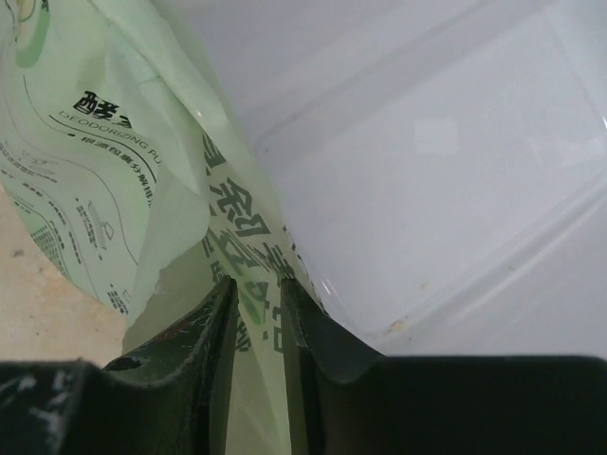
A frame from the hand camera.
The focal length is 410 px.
quick q: the surface at [480, 108] under 0.7 meters from the cam? Return JSON.
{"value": true}

Given the surface at [34, 415] and the surface at [404, 333], return the one closer to the camera. Return JSON.
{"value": "surface at [34, 415]"}

How far away does the surface at [427, 226] sit from the point where this was shot (m)? Return JSON.
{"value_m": 0.364}

